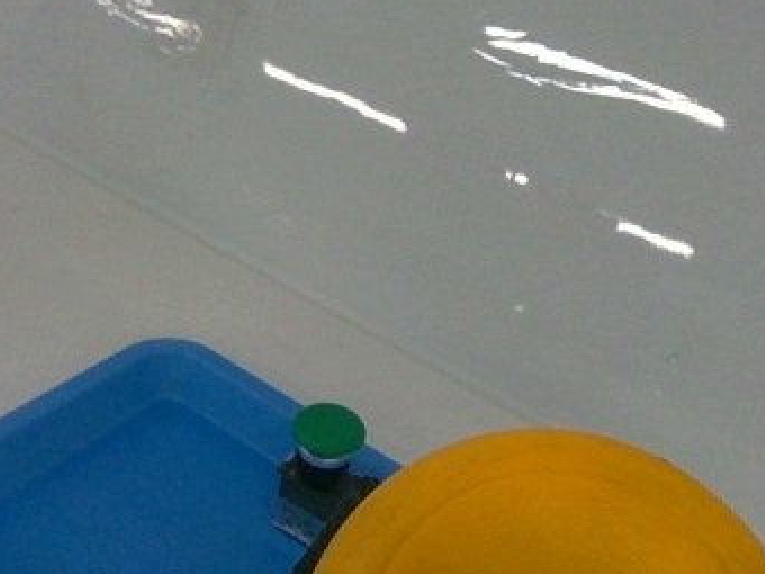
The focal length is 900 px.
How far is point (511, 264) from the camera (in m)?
0.634
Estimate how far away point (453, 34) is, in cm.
63.9
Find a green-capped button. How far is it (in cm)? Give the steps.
Location: (329, 433)
Opposite edges: (293, 435), (365, 435)
Size in the image = 365 - 293 = 72 px
Physical size ≈ 3.6 cm
Distance = focal length × physical size / size in the image = 900 × 3.6 / 72 = 45.0 cm
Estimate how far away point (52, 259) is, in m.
0.658
